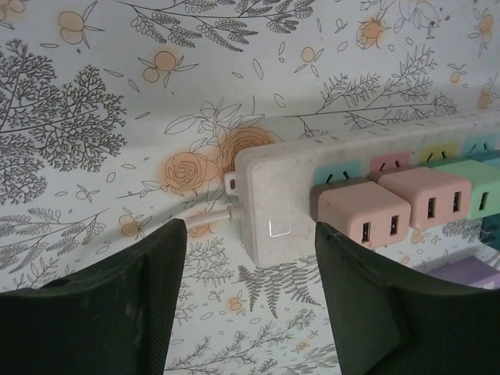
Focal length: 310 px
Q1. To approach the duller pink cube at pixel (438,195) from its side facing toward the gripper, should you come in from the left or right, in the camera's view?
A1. left

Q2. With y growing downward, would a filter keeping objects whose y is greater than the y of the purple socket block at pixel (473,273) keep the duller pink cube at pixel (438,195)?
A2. no

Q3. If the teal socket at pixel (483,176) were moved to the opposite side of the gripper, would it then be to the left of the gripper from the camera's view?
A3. yes

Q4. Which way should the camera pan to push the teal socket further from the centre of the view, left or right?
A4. left

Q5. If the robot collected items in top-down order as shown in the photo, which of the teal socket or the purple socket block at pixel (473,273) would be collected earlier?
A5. the teal socket

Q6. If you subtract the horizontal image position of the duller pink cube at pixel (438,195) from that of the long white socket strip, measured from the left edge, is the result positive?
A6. no

